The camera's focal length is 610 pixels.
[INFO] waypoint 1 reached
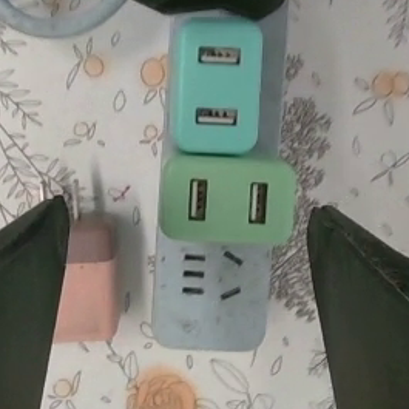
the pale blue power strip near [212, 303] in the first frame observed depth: 22.7 cm
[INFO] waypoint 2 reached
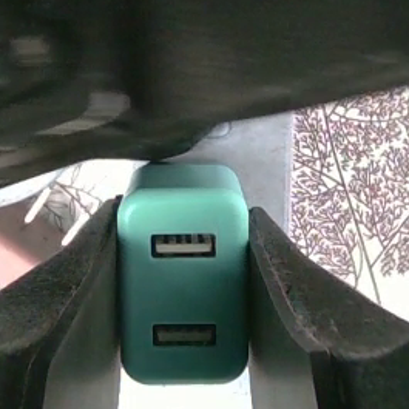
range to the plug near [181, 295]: 11.7 cm
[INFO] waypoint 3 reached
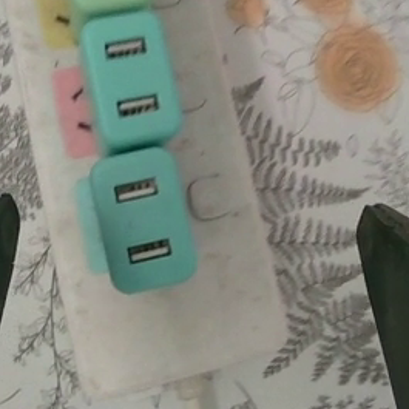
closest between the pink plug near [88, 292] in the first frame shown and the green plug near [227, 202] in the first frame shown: The green plug
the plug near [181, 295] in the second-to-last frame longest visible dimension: 4.5 cm
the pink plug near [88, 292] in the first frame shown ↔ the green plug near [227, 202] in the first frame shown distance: 7.7 cm
